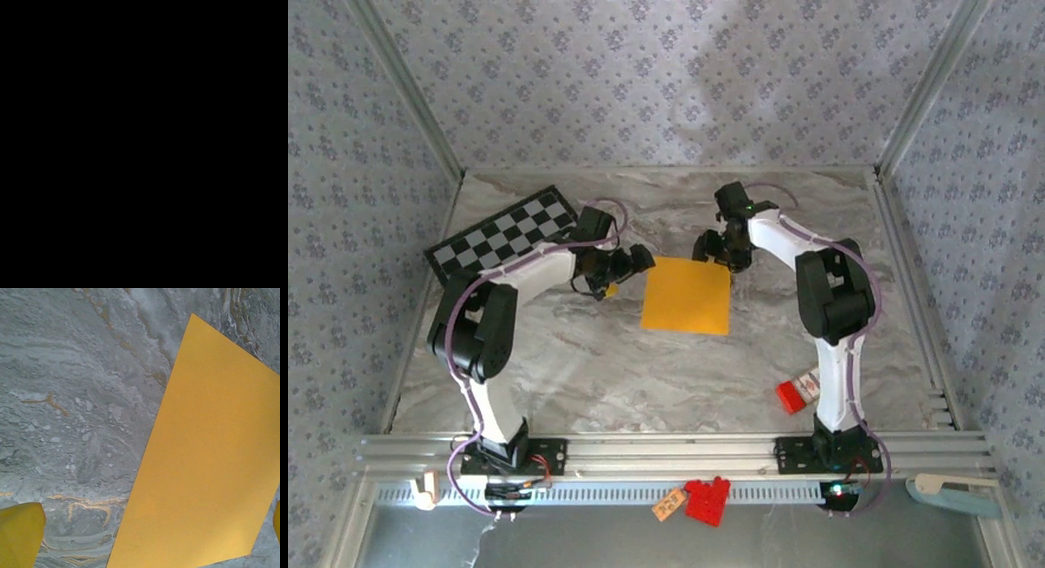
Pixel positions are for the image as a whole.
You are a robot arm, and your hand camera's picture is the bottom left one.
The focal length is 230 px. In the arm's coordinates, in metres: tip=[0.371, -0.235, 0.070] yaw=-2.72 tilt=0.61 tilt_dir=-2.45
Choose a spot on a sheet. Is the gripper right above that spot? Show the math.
Sheet: at (216, 463)
Spot straight below the gripper: (107, 465)
Error right in the image ≈ 0.091 m
Error up in the image ≈ -0.022 m
Image right, in the arm's axes = (cos(yaw), sin(yaw)) = (cos(-2.72), sin(-2.72)) = (-0.912, -0.409)
Image up, in the arm's axes = (-sin(yaw), cos(yaw)) = (0.409, -0.912)
Move = error right × image right + error up × image up = 0.091 × (-0.912, -0.409) + (-0.022) × (0.409, -0.912) = (-0.092, -0.017) m
New position = tip + move = (0.371, -0.235) + (-0.092, -0.017) = (0.279, -0.252) m
Length of the move = √((-0.092)² + (-0.017)²) = 0.094 m
Lined up (within 0.02 m)? 0.094 ≥ 0.02, so no
